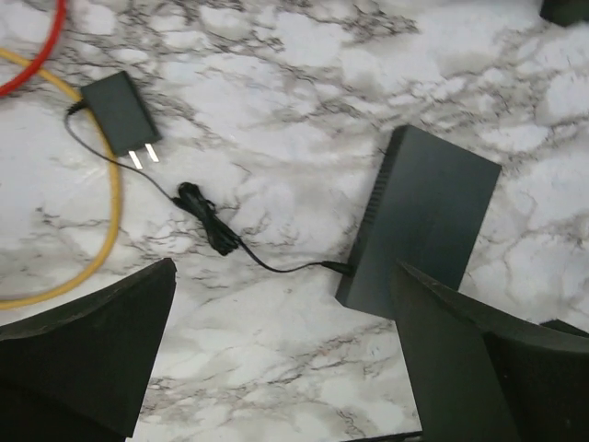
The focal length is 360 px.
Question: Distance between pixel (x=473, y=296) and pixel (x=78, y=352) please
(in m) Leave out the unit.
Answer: 0.351

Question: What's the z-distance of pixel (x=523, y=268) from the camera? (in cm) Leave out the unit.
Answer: 35.9

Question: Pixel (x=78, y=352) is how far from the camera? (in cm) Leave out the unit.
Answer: 8.5

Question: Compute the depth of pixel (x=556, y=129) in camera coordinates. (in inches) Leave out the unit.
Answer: 13.8

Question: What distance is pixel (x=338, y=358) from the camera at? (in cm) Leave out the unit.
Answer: 32.8

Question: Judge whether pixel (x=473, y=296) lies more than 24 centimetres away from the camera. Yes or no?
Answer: yes

